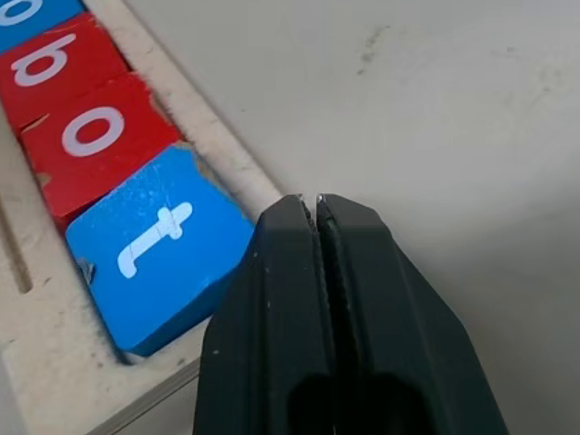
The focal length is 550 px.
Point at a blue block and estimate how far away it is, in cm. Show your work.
Pixel: (160, 243)
Opposite edges: (95, 303), (230, 199)
Apparent size = sqrt((230 - 95)^2 + (303 - 199)^2) = 170 px
Actual size ≈ 3.2 cm
Distance from the camera = focal length * actual size / apparent size = 550 * 3.2 / 170 = 10.4 cm
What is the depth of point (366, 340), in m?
0.062
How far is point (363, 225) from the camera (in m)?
0.083
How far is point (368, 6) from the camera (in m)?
0.144
